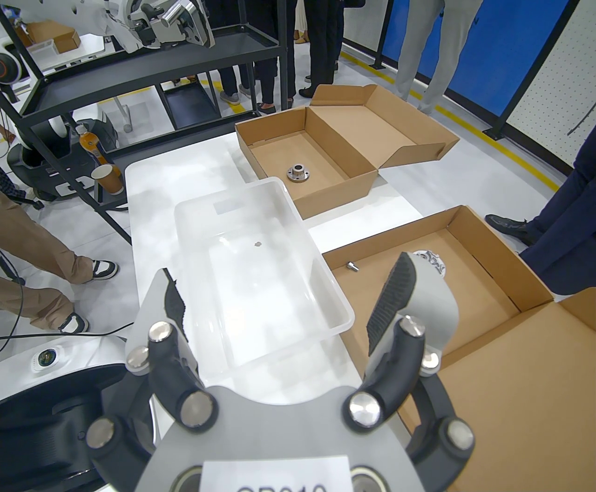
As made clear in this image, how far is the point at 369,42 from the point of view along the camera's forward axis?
2.42 meters

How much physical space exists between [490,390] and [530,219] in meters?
1.71

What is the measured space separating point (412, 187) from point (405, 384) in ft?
5.36

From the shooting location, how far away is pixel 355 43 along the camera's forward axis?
2590mm

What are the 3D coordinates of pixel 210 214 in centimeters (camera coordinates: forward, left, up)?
(44.0, 15.9, 6.1)

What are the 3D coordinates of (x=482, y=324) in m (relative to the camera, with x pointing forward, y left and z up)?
(0.363, -0.327, -0.134)

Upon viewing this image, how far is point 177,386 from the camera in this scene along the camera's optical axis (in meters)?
0.06

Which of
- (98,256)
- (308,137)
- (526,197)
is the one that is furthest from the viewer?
(526,197)

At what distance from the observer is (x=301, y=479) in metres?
0.04

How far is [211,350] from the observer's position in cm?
34.3

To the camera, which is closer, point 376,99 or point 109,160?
point 376,99

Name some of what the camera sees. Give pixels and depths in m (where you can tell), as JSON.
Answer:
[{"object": "screw", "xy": [352, 266], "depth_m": 0.422}, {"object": "clear tray", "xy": [304, 234]}, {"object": "flange", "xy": [298, 173], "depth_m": 0.535}, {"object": "white bench", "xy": [154, 186], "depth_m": 0.536}]

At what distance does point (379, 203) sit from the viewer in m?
0.52

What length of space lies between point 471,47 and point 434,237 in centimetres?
228.1

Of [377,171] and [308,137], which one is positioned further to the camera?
[308,137]

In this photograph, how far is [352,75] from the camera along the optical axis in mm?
2258

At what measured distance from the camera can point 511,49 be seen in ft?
4.51

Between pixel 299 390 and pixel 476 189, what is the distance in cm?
177.0
